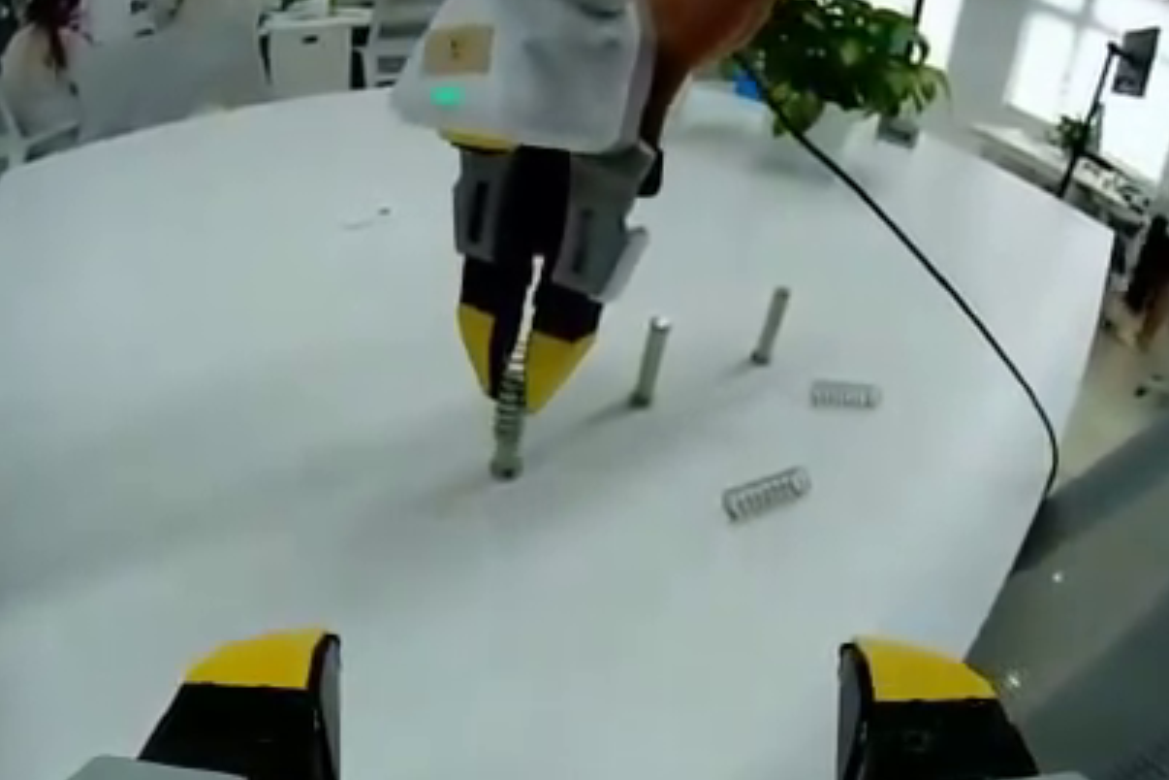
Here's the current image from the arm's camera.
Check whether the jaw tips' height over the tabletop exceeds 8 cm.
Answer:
Yes.
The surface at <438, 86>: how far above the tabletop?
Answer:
The surface at <438, 86> is 19.9 cm above the tabletop.
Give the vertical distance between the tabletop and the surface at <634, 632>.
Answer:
Measured up from the tabletop, the surface at <634, 632> is at 0.0 cm.
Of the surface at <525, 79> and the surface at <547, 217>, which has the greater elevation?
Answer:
Of the surface at <525, 79> and the surface at <547, 217>, the surface at <525, 79> is higher.
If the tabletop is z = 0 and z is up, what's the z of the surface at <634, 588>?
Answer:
Measured up from the tabletop, the surface at <634, 588> is at 0.0 cm.
